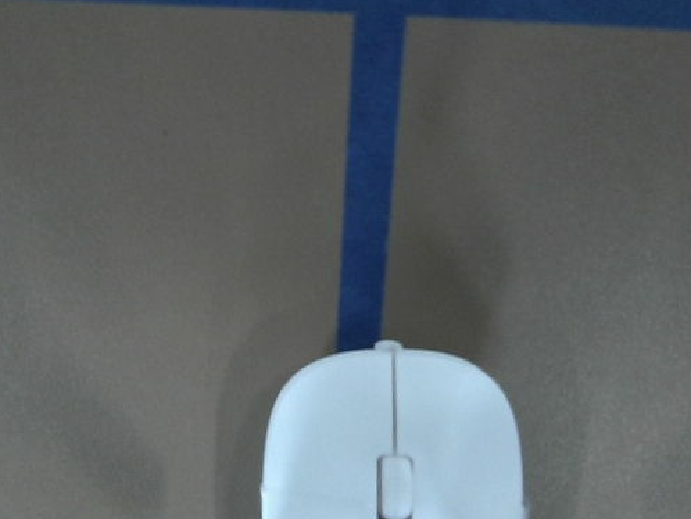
Query: How far into the scene is the mouse @ (389, 501), counting from the camera? In cm, please.
Result: 13.3 cm
Query: How far into the scene is pixel (282, 428), counting from the camera? In cm, please.
Result: 13.5 cm
Query: How far into the scene is pixel (398, 63), counting from the camera? In cm, please.
Result: 12.7 cm
